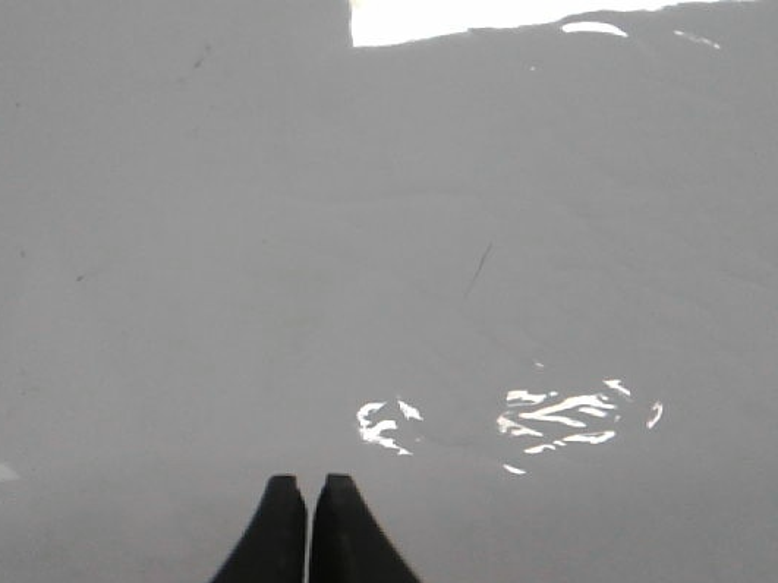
Along the gripper's own axes, the board located at x=135, y=220 is offset from the fingertips by 4.8 centimeters to the left, 2.6 centimeters up and 10.8 centimeters forward.
